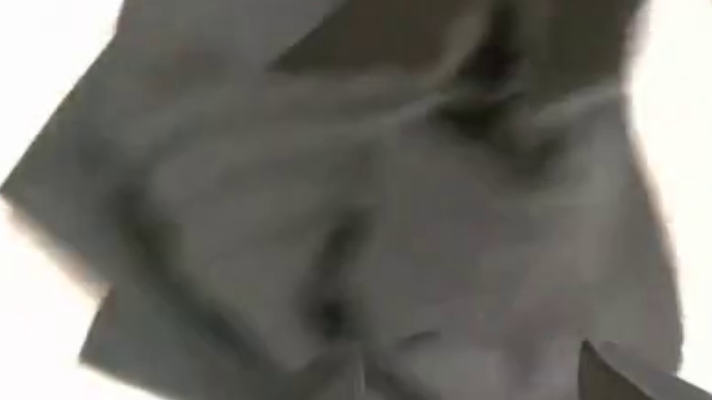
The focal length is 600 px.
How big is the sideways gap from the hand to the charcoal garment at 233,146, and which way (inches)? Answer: Looks like 3in left.
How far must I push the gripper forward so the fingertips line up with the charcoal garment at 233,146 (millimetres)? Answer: Roughly 128mm.
